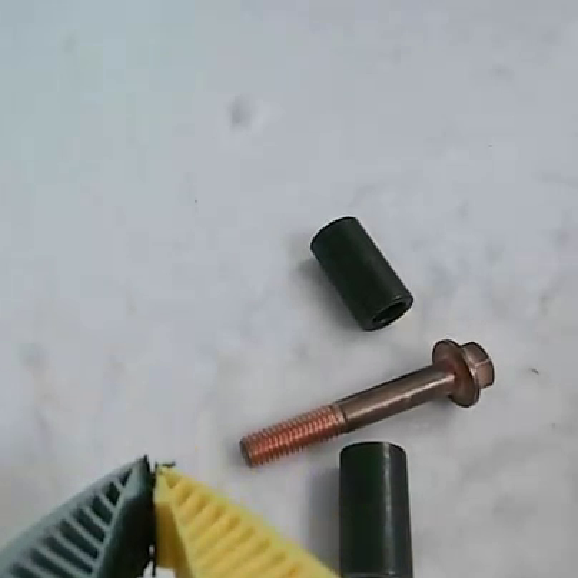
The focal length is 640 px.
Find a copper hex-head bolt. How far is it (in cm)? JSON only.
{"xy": [459, 371], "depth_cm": 18.3}
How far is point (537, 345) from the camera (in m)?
0.202
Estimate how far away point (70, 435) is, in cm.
18.6
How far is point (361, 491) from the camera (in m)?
0.166
